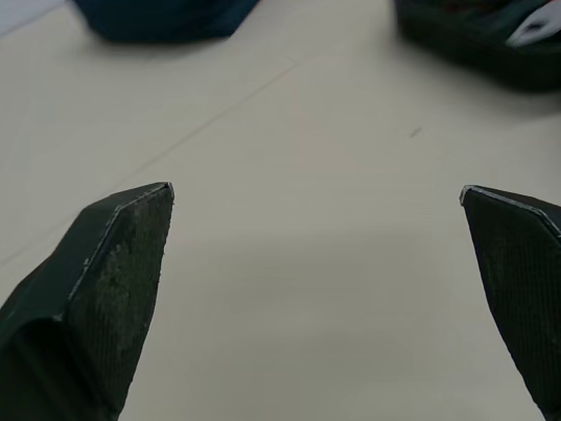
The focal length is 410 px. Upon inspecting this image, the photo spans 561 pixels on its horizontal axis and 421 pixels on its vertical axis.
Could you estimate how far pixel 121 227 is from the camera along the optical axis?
70mm

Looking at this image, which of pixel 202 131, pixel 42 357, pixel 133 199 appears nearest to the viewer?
pixel 42 357

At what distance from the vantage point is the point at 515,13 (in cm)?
24.8

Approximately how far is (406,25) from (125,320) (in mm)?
306

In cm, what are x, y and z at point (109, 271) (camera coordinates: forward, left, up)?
(6.5, 2.7, -0.9)

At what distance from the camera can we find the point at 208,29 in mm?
388

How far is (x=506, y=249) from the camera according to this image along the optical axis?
0.256 ft

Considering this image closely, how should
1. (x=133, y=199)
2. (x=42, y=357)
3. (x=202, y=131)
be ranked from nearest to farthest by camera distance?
(x=42, y=357) < (x=133, y=199) < (x=202, y=131)

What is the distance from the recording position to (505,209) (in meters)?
0.079

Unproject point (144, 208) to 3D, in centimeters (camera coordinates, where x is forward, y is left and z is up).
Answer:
(8.1, 2.6, 0.0)

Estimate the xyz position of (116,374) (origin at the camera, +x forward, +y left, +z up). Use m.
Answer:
(0.067, 0.027, -0.027)

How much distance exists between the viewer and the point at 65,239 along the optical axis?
0.218 ft

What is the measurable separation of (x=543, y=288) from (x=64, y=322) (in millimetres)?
74

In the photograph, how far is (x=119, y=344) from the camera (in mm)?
68

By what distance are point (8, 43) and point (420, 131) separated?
511 millimetres

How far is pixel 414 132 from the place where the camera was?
0.788ft

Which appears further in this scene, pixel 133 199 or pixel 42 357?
pixel 133 199

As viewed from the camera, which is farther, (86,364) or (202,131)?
(202,131)

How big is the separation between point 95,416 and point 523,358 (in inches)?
2.94

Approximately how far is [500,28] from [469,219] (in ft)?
0.673

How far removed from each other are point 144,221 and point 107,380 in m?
0.030

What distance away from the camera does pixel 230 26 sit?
382mm

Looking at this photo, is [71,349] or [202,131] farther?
[202,131]
